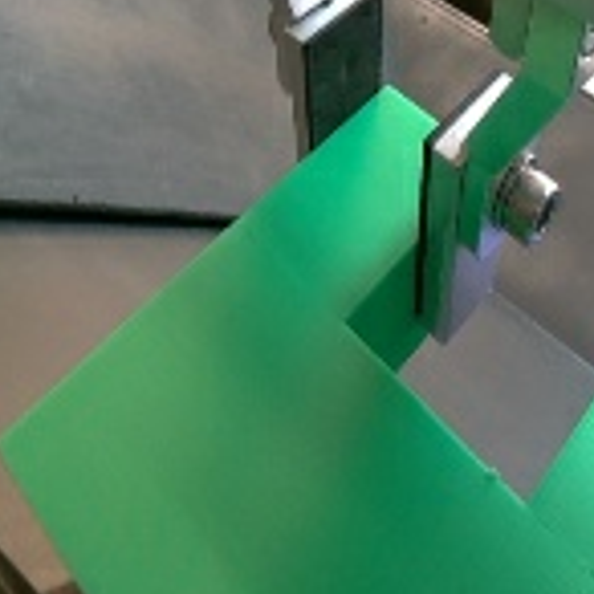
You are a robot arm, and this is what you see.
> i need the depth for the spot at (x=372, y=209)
13.1 cm
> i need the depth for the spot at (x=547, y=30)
10.2 cm
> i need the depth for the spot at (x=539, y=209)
11.1 cm
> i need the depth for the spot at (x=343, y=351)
11.3 cm
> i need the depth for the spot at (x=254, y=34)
43.3 cm
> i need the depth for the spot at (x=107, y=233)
30.0 cm
